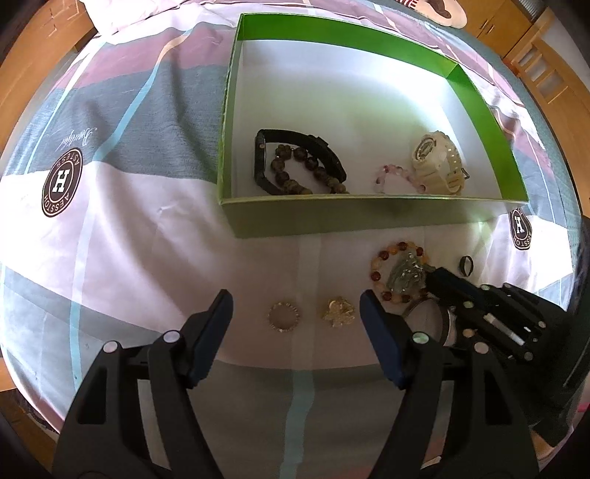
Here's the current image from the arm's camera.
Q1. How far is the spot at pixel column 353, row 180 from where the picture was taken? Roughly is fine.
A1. 184 mm.

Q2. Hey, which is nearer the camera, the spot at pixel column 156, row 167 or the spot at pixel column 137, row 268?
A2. The spot at pixel column 137, row 268.

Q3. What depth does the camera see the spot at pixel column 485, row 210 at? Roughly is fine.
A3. 144 mm.

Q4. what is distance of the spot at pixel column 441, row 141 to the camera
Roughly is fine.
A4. 163 mm.

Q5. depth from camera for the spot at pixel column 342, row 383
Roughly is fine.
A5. 143 mm.

